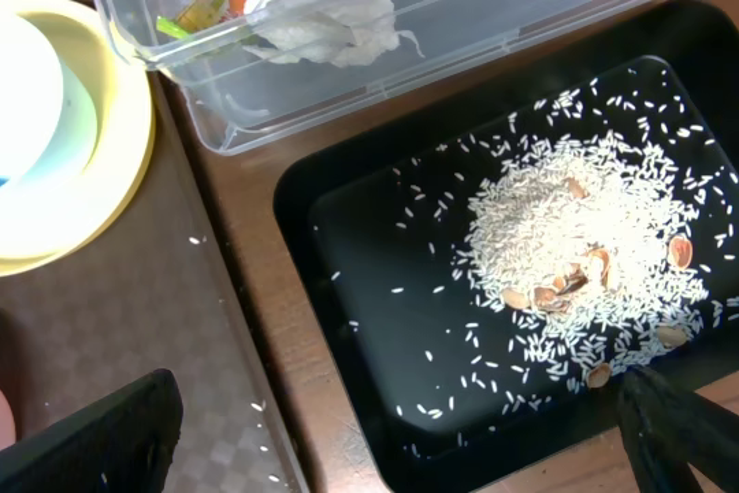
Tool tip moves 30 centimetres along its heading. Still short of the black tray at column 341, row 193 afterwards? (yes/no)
No
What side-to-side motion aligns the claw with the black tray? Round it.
That's 3 centimetres left.
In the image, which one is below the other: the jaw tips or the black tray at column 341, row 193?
In the image, the jaw tips are below the black tray at column 341, row 193.
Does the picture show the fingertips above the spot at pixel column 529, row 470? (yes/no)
Yes.
